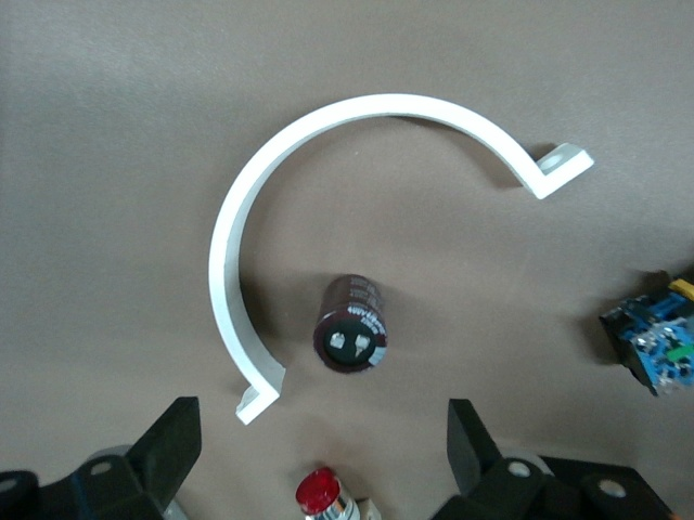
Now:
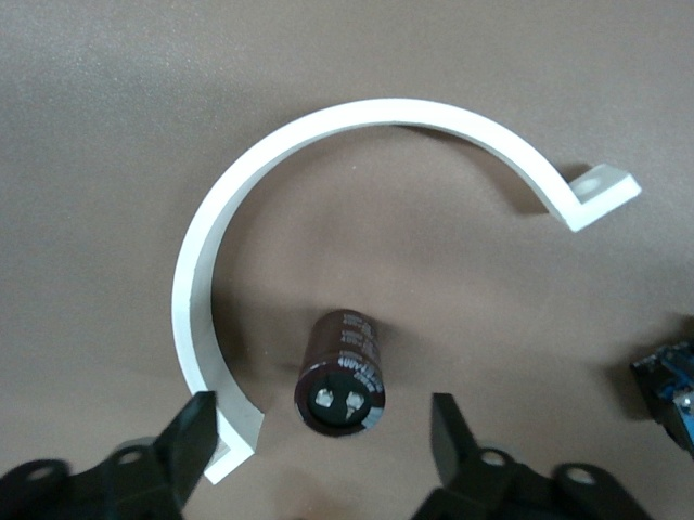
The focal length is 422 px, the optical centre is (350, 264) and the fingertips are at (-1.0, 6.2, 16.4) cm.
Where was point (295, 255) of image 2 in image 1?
[309, 229]
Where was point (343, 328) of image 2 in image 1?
[351, 287]
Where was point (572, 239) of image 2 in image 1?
[543, 208]
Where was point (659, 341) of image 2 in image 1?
[623, 295]
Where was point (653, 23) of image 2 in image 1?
[604, 21]
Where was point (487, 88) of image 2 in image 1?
[466, 82]
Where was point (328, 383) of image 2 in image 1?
[340, 328]
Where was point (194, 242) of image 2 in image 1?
[226, 220]
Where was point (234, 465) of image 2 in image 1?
[263, 407]
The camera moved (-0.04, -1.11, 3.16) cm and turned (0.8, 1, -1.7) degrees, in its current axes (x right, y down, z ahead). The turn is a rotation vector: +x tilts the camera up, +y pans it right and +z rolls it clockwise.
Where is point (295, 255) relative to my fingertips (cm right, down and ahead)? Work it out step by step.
Same point in image 1: (309, 229)
Lens distortion: small
Without the rotation = (309, 229) rotated by (-0.8, -1, 1.7) degrees = (303, 234)
Parallax in y = 234 − 255 = -21 px
Pixels from centre = 234 − 264 = -30 px
Depth = (focal length × move down − pixels from centre × move ahead) / parallax = (422 × (-1.11) − (-30) × 3.16) / (-21) = (-468.42 − (-94.8)) / (-21) = -373.62 / (-21) = 17.8 cm
Right of the camera = (x − centre x) × depth / focal length = (295 − 350) × 17.8 / 422 = -2.3 cm
Down from the camera = (y − centre y) × depth / focal length = (255 − 264) × 17.8 / 422 = -0.4 cm
Offset = (right, down, depth) − fingertips = (-2.3, -0.4, 17.8) − (-1.0, 6.2, 16.4) = (-1.3, -6.6, 1.4) cm
Would the fingertips close on that exact spot? no
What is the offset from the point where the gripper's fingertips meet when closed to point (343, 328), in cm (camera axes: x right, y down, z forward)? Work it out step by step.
Same point in image 1: (351, 287)
Lens distortion: small
Without the rotation = (351, 287) rotated by (-0.8, -1, 1.7) degrees = (343, 293)
Parallax in y = 293 − 328 = -35 px
Pixels from centre = 293 − 264 = 29 px
Depth = (focal length × move down − pixels from centre × move ahead) / parallax = (422 × (-1.11) − 29 × 3.16) / (-35) = (-468.42 − 91.64) / (-35) = -560.06 / (-35) = 16.0 cm
Right of the camera = (x − centre x) × depth / focal length = (343 − 350) × 16.0 / 422 = -0.3 cm
Down from the camera = (y − centre y) × depth / focal length = (328 − 264) × 16.0 / 422 = 2.4 cm
Offset = (right, down, depth) − fingertips = (-0.3, 2.4, 16.0) − (-1.0, 6.2, 16.4) = (0.7, -3.8, -0.4) cm
Would the fingertips close on that exact spot? no
